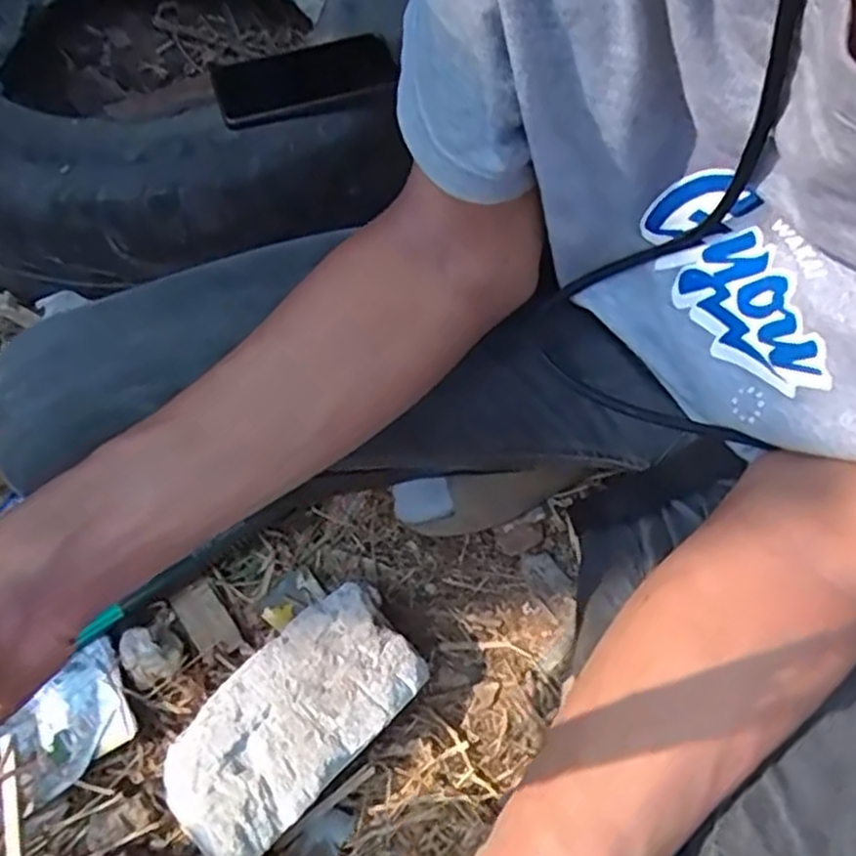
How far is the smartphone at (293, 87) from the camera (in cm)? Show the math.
Opposite edges: (218, 102), (396, 64)
True span across the view: about 15.9 cm
Apparent span = sqrt((396 - 218)^2 + (102 - 64)^2) = 182 px
Focal length: about 750 px
Distance from the camera = focal length * true span / apparent span = 750 * 15.9 / 182 = 65.5 cm
